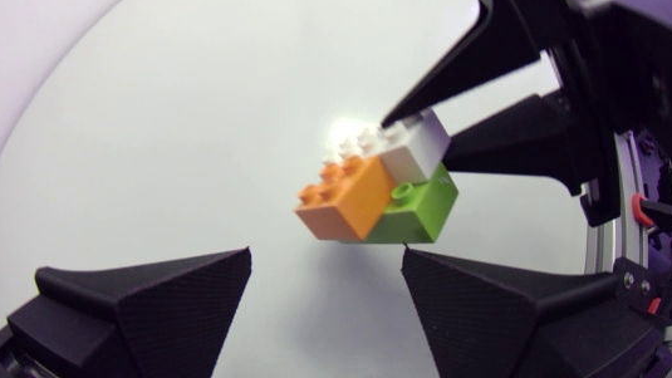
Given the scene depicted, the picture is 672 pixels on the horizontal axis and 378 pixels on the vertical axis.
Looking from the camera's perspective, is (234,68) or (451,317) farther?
(234,68)

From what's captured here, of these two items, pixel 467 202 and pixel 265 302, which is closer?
pixel 265 302

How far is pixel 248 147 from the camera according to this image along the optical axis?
0.227 metres

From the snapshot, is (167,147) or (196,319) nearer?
(196,319)

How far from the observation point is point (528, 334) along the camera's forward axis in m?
0.042

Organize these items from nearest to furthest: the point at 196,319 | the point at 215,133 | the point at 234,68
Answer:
the point at 196,319, the point at 215,133, the point at 234,68

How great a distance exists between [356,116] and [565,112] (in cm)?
17.6

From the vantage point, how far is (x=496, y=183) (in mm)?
215

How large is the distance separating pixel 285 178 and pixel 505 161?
0.158 m

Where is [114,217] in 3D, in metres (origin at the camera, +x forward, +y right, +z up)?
(0.200, -0.199, -0.028)

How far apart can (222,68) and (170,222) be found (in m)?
0.171

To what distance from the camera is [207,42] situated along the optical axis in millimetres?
289

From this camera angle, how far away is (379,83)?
0.841 ft

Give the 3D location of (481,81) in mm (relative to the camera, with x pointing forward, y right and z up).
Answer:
(86, 52, 37)

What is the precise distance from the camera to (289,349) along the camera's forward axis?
167 millimetres

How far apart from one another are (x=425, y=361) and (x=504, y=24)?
0.194 meters

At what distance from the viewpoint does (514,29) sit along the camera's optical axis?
0.222ft

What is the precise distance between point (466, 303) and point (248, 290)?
0.155 m

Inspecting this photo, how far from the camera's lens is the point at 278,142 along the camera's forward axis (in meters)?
0.229

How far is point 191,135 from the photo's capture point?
233mm

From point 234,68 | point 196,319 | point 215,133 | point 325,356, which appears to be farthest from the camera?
point 234,68

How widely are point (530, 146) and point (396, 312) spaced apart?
0.137 m

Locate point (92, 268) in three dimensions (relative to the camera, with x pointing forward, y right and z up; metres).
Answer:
(0.180, -0.219, -0.074)
